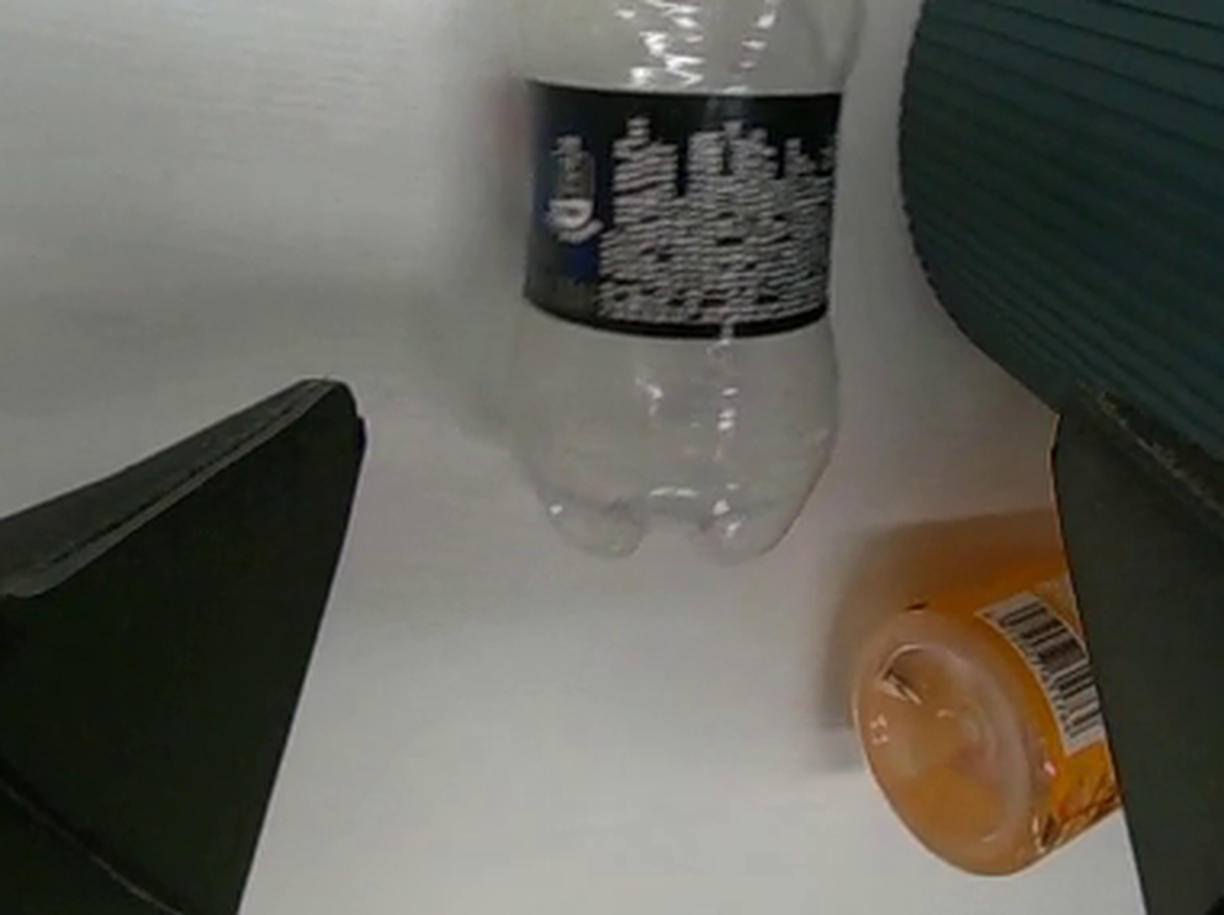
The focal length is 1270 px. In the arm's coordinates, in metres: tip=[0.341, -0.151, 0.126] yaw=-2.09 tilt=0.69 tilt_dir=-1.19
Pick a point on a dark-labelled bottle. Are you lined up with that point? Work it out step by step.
Dark-labelled bottle: pixel (689, 213)
Spot straight below the gripper: (454, 174)
Offset right in the picture ≈ 0.025 m
Offset up in the picture ≈ 0.005 m, ignoring height (the point only appears below the landing spot because of the viewpoint)
Picture right, in the arm's axes = (cos(yaw), sin(yaw)) = (cos(-2.09), sin(-2.09)) = (-0.496, -0.868)
Picture up, in the arm's axes = (-sin(yaw), cos(yaw)) = (0.868, -0.496)
Move = offset right × picture right + offset up × picture up = 0.025 × (-0.496, -0.868) + 0.005 × (0.868, -0.496) = (-0.008, -0.024) m
New position = tip + move = (0.341, -0.151) + (-0.008, -0.024) = (0.333, -0.175) m
Length of the move = √((-0.008)² + (-0.024)²) = 0.025 m
Lined up (within 0.02 m)? 0.025 ≥ 0.02, so no
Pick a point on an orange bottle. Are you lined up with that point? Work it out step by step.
Orange bottle: pixel (994, 695)
Spot straight below the gripper: (454, 174)
Offset right in the picture ≈ 0.100 m
Offset up in the picture ≈ -0.123 m
Picture right, in the arm's axes = (cos(yaw), sin(yaw)) = (cos(-2.09), sin(-2.09)) = (-0.496, -0.868)
Picture up, in the arm's axes = (-sin(yaw), cos(yaw)) = (0.868, -0.496)
Move = offset right × picture right + offset up × picture up = 0.100 × (-0.496, -0.868) + (-0.123) × (0.868, -0.496) = (-0.156, -0.026) m
New position = tip + move = (0.341, -0.151) + (-0.156, -0.026) = (0.185, -0.177) m
Length of the move = √((-0.156)² + (-0.026)²) = 0.158 m
Lined up (within 0.02 m)? 0.158 ≥ 0.02, so no
